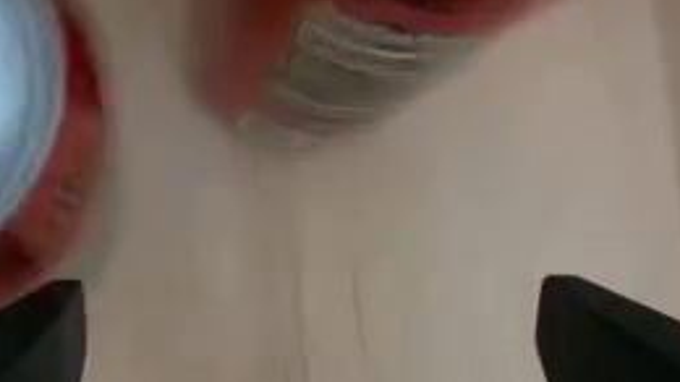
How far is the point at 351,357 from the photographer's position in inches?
8.95

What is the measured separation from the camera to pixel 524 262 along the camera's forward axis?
0.243 metres

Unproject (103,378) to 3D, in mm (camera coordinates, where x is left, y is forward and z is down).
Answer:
(60, 210, 47)

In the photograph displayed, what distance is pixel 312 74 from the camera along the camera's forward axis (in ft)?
0.511

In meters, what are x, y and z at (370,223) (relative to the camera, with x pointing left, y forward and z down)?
(-0.007, 0.234, 0.009)

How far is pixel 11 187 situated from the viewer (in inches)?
3.85

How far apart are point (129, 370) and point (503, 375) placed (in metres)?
0.100

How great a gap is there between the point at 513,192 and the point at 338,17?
129 mm

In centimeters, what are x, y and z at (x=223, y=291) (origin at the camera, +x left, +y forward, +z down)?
(3.1, 22.1, 2.6)

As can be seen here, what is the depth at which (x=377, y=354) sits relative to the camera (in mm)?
229

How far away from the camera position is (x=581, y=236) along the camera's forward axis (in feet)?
0.813

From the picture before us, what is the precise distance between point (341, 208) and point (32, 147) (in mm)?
138

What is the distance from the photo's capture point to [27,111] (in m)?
0.100

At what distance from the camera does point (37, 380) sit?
0.084 meters

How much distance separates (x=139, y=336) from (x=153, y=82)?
0.221 ft

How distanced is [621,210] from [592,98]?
33 millimetres

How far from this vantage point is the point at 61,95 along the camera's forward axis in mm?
102

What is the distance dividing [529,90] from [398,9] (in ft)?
0.442
